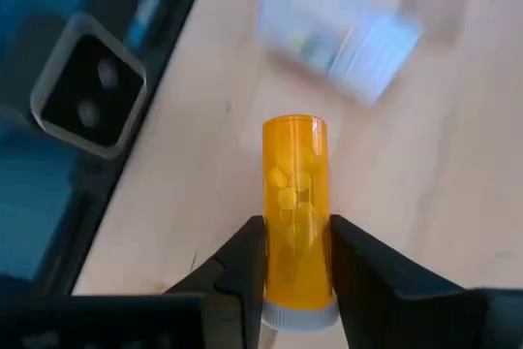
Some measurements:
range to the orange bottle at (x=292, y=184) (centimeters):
9.5
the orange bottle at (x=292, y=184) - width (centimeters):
2.0
